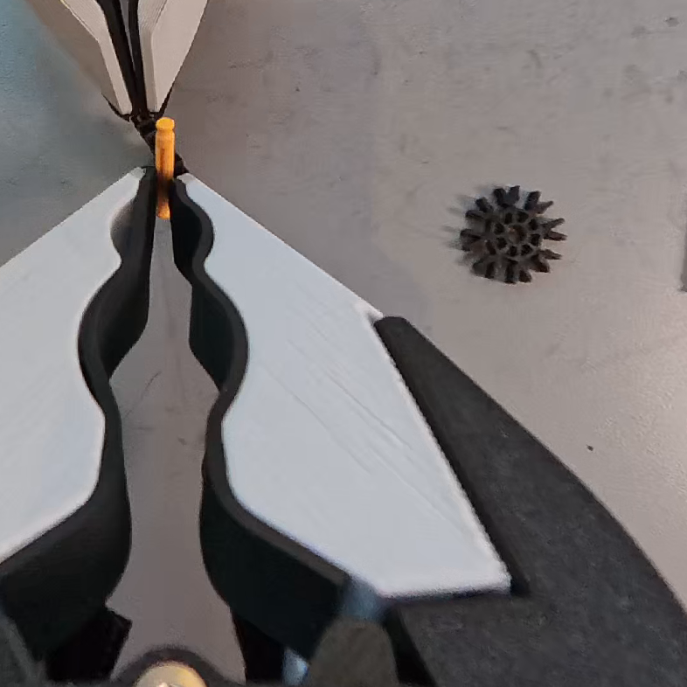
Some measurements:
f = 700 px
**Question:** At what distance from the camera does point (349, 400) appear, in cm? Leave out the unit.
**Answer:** 9

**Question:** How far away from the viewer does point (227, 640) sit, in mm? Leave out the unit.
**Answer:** 177

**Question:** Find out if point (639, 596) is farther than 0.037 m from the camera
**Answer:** Yes

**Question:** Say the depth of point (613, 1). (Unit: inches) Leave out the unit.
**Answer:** 7

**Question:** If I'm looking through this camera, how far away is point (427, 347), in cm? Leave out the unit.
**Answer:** 10

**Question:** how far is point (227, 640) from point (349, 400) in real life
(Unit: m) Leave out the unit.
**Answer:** 0.11

